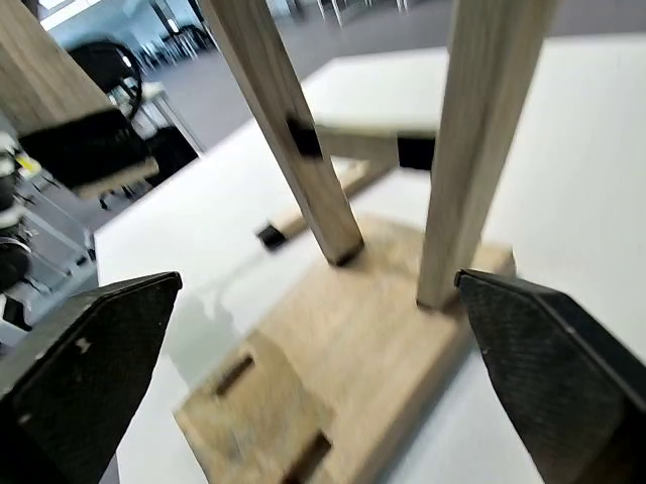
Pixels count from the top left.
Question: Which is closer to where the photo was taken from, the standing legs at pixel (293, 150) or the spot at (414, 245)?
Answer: The standing legs at pixel (293, 150)

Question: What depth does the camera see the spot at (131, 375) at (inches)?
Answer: 2.9 inches

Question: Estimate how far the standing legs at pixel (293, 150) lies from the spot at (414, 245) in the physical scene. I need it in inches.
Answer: 4.6 inches

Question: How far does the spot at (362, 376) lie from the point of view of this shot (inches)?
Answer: 7.4 inches

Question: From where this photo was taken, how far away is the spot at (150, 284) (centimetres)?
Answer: 8.3 centimetres

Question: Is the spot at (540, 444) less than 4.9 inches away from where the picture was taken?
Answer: Yes

